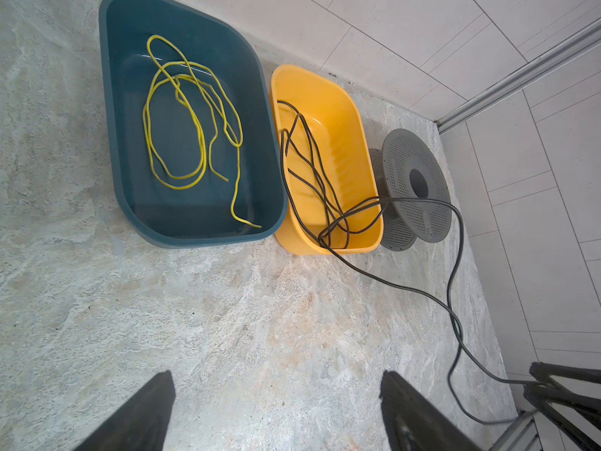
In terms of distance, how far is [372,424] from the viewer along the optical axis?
35.1 centimetres

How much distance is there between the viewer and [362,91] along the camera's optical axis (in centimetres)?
58.2

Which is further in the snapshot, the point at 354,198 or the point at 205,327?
the point at 354,198

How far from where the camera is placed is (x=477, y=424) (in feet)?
1.656

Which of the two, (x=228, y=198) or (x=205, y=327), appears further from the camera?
(x=228, y=198)

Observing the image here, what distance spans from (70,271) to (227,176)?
7.22 inches

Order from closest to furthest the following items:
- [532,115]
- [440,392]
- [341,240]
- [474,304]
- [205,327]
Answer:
[205,327] → [341,240] → [440,392] → [474,304] → [532,115]

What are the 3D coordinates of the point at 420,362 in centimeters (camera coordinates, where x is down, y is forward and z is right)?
(22.5, 45.2, 20.9)

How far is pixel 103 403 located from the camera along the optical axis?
189 mm

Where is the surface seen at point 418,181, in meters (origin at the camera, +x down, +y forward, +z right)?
(-0.072, 0.486, 0.211)

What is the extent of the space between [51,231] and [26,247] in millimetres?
20

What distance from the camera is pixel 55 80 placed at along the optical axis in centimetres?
23.6

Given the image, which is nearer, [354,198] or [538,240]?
[354,198]

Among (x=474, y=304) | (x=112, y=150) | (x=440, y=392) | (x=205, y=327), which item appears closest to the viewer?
(x=112, y=150)

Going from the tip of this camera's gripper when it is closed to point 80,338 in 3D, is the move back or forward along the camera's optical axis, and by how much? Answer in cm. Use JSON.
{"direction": "forward", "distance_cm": 10.1}

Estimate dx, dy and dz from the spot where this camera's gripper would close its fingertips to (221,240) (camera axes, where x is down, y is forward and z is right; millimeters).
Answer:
(-43, 131, -62)

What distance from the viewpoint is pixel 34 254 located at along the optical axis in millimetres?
190

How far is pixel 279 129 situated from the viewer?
1.007 ft

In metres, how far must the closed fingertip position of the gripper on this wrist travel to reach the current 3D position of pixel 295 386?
0.243

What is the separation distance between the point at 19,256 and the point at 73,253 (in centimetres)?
3.5

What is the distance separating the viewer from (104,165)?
0.240m

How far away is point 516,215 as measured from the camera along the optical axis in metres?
0.687

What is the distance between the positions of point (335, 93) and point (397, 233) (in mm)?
265

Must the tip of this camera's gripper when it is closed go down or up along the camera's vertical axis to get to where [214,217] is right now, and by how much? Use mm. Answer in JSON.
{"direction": "up", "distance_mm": 64}

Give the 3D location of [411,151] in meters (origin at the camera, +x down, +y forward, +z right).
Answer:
(-0.124, 0.486, 0.197)

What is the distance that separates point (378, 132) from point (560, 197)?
0.440 m

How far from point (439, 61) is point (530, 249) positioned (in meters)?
0.467
